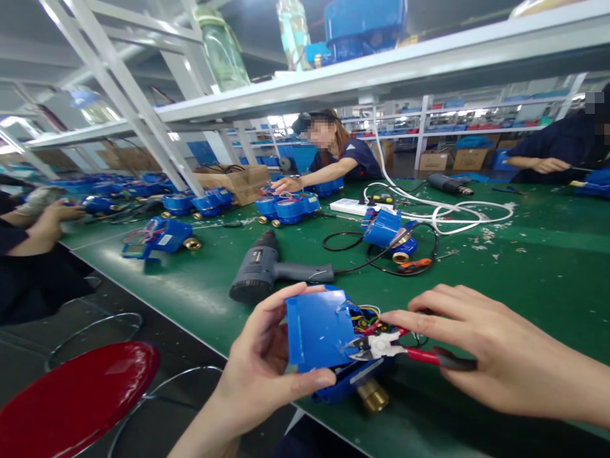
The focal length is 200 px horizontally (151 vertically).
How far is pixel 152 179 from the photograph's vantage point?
153.2 centimetres

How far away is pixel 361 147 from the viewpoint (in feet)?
3.393

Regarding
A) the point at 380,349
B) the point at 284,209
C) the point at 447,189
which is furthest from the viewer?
the point at 447,189

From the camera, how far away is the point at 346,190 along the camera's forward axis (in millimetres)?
1041

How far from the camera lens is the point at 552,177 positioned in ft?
2.534

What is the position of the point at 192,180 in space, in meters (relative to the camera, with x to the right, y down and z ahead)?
(-0.438, -0.259, 0.923)

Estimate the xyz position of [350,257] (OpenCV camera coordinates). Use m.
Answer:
(0.113, 0.093, 0.484)

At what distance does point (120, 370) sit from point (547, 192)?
62.38 inches

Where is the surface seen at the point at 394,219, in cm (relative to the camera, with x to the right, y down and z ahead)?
(20.6, -3.0, 43.3)

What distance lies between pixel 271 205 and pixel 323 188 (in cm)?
31.9

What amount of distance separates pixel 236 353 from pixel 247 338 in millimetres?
14

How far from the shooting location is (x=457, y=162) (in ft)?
11.935

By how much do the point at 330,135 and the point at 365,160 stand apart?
0.808 feet

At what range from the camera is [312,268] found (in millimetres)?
418

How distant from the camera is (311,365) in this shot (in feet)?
0.479

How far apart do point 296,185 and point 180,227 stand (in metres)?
0.403

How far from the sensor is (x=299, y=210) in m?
0.682

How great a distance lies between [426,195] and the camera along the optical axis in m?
0.810

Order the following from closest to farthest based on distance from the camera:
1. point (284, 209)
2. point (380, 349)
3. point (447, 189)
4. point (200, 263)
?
1. point (380, 349)
2. point (200, 263)
3. point (284, 209)
4. point (447, 189)

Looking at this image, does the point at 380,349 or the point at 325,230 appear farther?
the point at 325,230

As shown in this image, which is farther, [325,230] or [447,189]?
[447,189]

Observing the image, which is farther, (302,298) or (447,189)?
(447,189)

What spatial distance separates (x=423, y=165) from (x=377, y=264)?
15.108 feet
